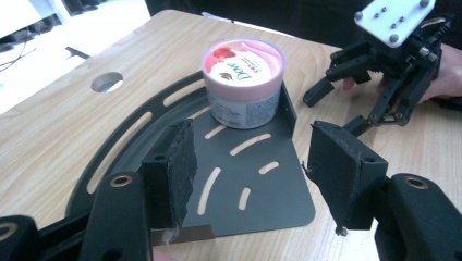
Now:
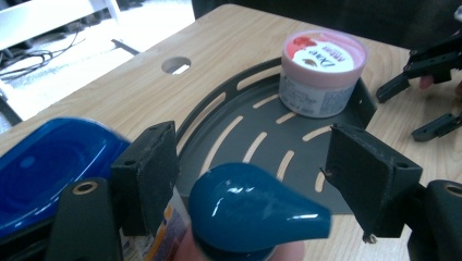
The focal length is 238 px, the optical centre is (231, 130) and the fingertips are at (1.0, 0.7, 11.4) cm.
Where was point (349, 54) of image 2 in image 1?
[266, 64]
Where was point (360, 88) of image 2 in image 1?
[284, 96]
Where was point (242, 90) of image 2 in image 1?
[171, 106]
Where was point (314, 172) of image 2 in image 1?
[239, 188]
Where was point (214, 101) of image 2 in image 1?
[138, 122]
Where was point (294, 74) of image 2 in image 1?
[212, 89]
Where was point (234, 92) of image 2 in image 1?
[162, 109]
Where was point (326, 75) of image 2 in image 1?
[241, 89]
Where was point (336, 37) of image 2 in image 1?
[256, 46]
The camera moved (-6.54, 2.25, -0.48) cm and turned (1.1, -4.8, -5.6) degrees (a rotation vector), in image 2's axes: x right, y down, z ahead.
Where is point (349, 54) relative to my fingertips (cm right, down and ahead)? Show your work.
Match in image 1: (266, 64)
Lens distortion: small
With the camera's turn undone = (266, 64) rotated by (-1.1, 4.8, 5.6) degrees = (293, 73)
Shift in x = 293 − 349 = -56 px
Pixels from centre = 293 − 231 = 62 px
Depth = (focal length × move right − pixels from centre × move ahead) / shift = (238 × (-6.54) − 62 × (-0.48)) / (-56) = (-1556.52 − (-29.76)) / (-56) = -1526.76 / (-56) = 27.3 cm
Right of the camera ≈ 13.7 cm
Down from the camera ≈ -8.8 cm
Offset = (right, down, depth) − fingertips = (13.7, -8.8, 27.3) − (1.0, 0.7, 11.4) = (12.7, -9.5, 15.9) cm
Between the fingers? no
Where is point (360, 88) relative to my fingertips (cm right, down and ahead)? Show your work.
Match in image 1: (284, 96)
Lens distortion: small
With the camera's turn undone = (284, 96) rotated by (-1.1, 4.8, 5.6) degrees = (308, 106)
Shift in x = 308 − 360 = -52 px
Pixels from centre = 308 − 231 = 77 px
Depth = (focal length × move right − pixels from centre × move ahead) / shift = (238 × (-6.54) − 77 × (-0.48)) / (-52) = (-1556.52 − (-36.96)) / (-52) = -1519.56 / (-52) = 29.2 cm
Right of the camera ≈ 16.0 cm
Down from the camera ≈ -5.2 cm
Offset = (right, down, depth) − fingertips = (16.0, -5.2, 29.2) − (1.0, 0.7, 11.4) = (15.0, -5.9, 17.8) cm
Between the fingers? no
